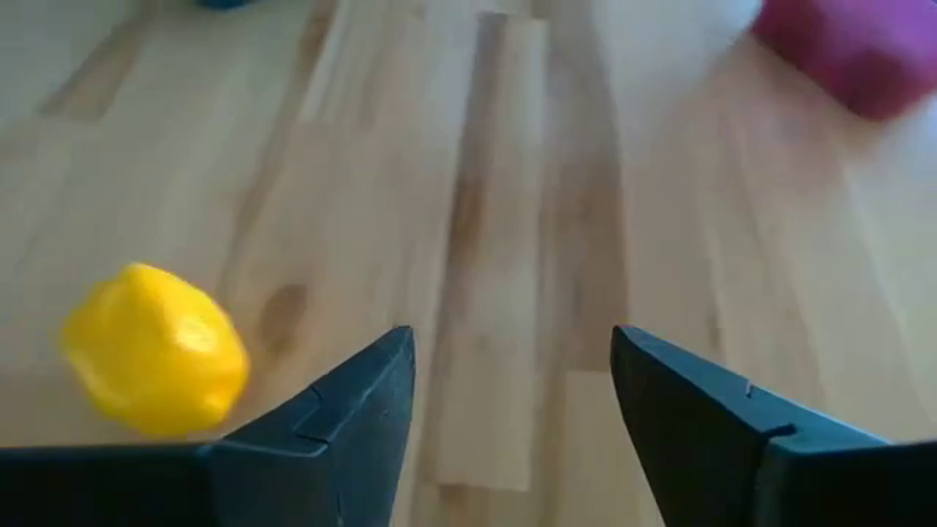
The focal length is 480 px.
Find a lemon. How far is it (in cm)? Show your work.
Position in the image: (151, 343)
Edges: (93, 291), (221, 420)
Apparent size = sqrt((221 - 93)**2 + (420 - 291)**2) = 182 px
True size ~ 5.9 cm
Distance = focal length * true size / apparent size = 480 * 5.9 / 182 = 15.6 cm
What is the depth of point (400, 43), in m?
0.284
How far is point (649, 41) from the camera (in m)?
0.310
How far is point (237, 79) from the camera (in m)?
0.258
